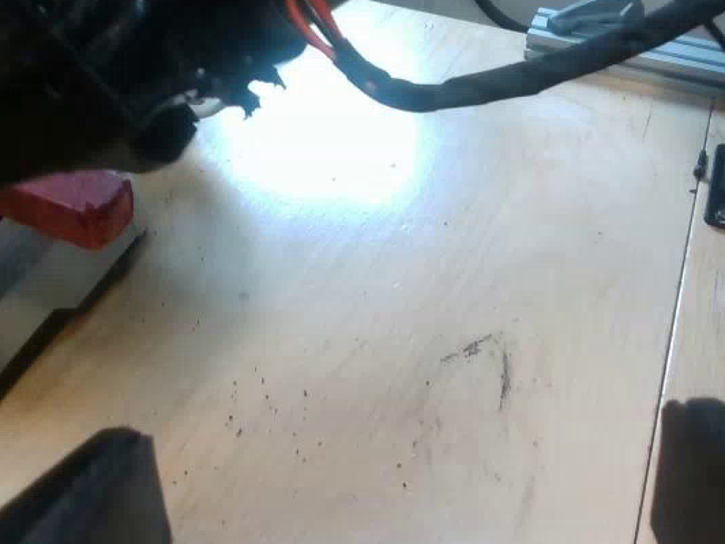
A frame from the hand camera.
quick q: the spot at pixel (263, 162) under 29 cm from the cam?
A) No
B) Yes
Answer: A)
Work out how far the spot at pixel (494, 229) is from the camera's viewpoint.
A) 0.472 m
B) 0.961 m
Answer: A)
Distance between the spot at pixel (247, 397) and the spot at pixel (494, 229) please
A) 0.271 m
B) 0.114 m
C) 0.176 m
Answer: C)
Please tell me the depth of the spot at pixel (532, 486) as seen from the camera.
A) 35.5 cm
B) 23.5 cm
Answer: A)
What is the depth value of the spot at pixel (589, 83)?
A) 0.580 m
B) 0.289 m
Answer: A)
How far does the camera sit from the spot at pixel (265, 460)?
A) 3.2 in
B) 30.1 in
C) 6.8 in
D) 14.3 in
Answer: D)
